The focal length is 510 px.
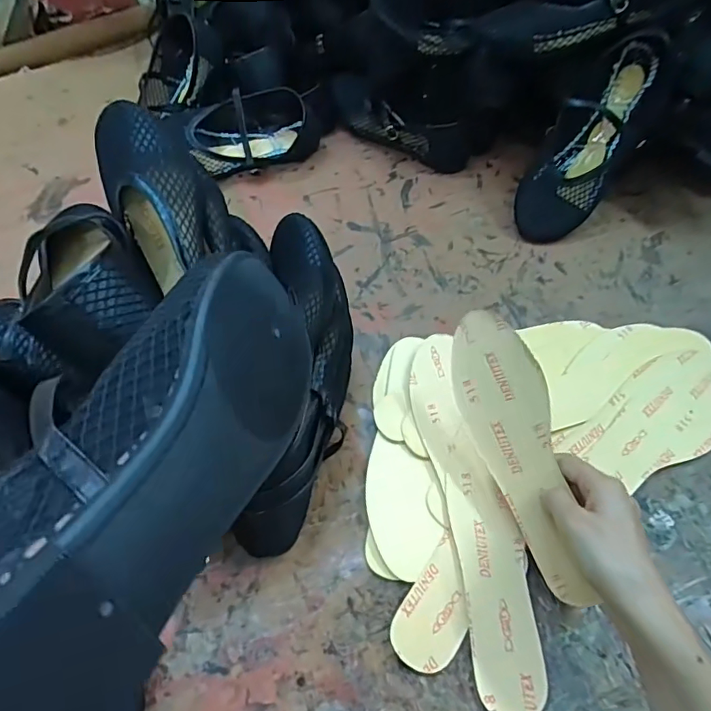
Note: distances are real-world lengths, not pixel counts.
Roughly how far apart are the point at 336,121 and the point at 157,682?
28.25 inches

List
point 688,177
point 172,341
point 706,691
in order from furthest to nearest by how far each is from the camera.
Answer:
point 688,177 → point 706,691 → point 172,341

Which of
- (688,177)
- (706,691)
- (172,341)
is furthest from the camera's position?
(688,177)

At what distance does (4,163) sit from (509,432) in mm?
822

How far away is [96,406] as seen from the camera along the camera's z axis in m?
0.180

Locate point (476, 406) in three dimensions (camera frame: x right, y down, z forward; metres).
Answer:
(0.104, 0.043, 0.438)

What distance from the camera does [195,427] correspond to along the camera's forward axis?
0.190 metres

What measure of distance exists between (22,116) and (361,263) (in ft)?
2.126

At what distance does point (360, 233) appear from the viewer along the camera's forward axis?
643 mm

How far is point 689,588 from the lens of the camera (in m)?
0.414

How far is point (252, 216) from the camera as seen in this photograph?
2.194 ft

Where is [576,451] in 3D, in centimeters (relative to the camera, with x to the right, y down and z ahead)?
(20.1, 8.7, 46.7)

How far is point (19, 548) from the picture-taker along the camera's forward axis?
14.4 cm

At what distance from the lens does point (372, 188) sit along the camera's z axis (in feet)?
2.246

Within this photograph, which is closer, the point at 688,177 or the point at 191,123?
the point at 688,177

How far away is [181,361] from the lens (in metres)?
0.196

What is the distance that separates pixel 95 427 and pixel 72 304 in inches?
5.66

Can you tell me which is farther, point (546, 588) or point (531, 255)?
point (531, 255)

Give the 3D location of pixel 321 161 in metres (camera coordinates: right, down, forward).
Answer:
(-0.048, -0.274, 0.722)

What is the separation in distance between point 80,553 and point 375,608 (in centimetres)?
32.6

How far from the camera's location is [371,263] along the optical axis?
61.5cm

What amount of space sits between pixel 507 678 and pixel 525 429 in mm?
184

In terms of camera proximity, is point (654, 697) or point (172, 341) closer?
point (172, 341)
